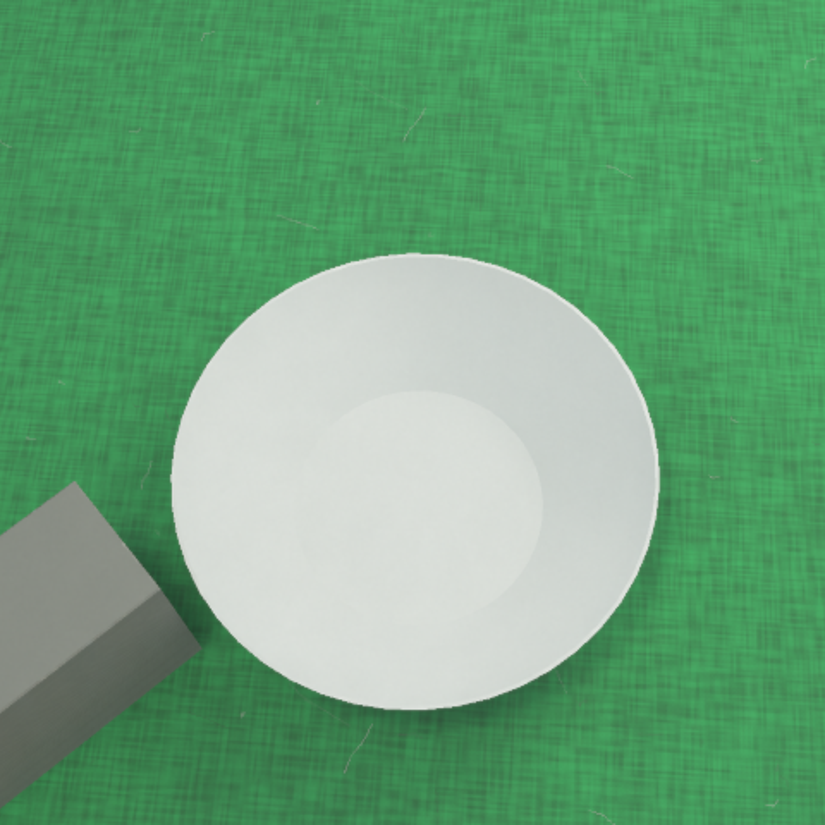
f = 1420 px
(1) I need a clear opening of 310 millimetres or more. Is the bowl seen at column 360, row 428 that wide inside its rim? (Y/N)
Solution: N
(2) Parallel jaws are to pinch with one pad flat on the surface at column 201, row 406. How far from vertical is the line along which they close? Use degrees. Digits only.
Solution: 55
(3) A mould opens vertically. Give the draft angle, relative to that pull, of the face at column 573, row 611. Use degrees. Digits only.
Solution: 43
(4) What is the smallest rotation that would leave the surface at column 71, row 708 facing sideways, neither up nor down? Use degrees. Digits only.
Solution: 0
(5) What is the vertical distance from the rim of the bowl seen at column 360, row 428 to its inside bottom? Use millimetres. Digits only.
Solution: 48
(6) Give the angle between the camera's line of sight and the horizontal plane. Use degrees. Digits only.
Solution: 66
